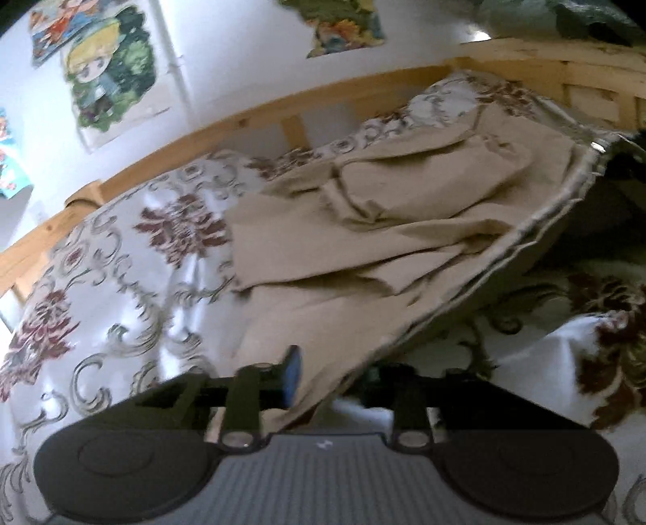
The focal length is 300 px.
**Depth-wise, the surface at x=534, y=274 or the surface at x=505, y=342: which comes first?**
surface at x=505, y=342

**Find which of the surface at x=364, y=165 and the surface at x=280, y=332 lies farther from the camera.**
surface at x=364, y=165

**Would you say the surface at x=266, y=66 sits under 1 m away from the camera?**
yes

